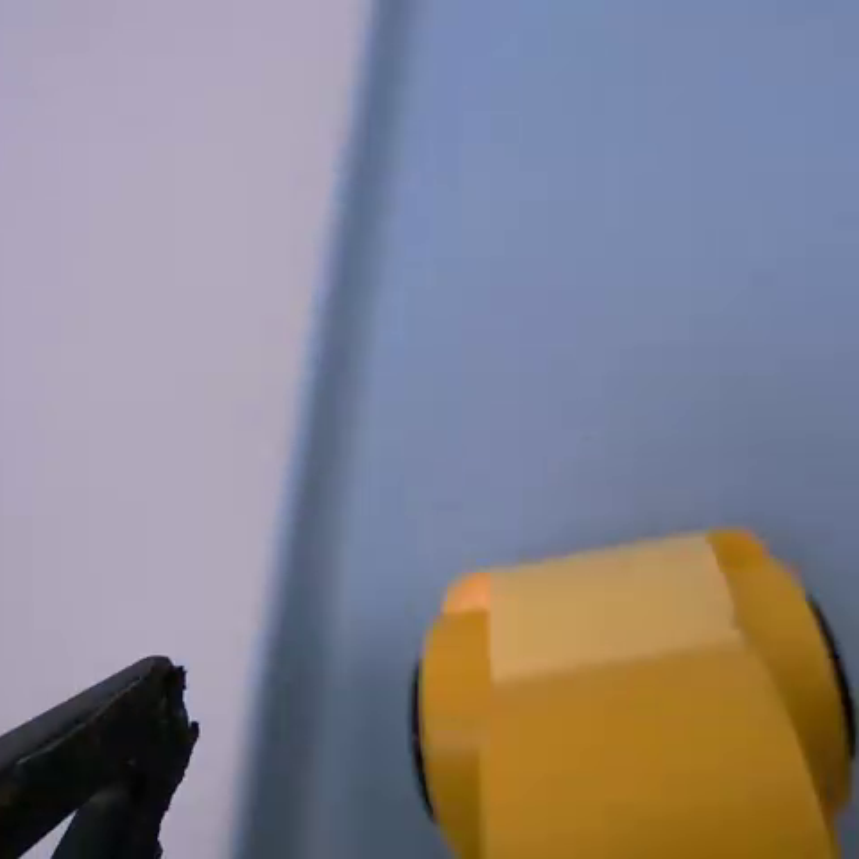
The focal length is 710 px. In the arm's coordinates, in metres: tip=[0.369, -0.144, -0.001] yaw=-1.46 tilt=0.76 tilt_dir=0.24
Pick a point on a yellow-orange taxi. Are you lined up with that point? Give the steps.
Yellow-orange taxi: at (643, 754)
Where the gripper would land, going straight down: (526, 695)
Error right in the image ≈ 0.015 m
Error up in the image ≈ -0.006 m
Image right, in the arm's axes = (cos(yaw), sin(yaw)) = (cos(-1.46), sin(-1.46)) = (0.111, -0.994)
Image up, in the arm's axes = (-sin(yaw), cos(yaw)) = (0.994, 0.111)
Move = error right × image right + error up × image up = 0.015 × (0.111, -0.994) + (-0.006) × (0.994, 0.111) = (-0.004, -0.016) m
New position = tip + move = (0.369, -0.144) + (-0.004, -0.016) = (0.365, -0.160) m
Distance to move = √((-0.004)² + (-0.016)²) = 0.016 m
Lined up (within 0.02 m)? 0.016 < 0.02, so yes
